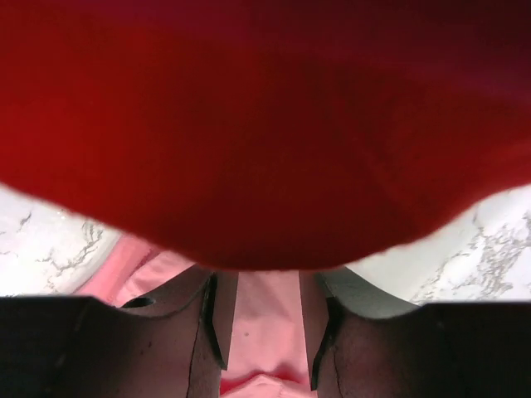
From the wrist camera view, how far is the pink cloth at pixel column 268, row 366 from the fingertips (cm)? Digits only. 9.8
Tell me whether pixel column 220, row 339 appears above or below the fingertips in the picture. below
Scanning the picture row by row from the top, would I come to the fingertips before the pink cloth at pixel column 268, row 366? yes
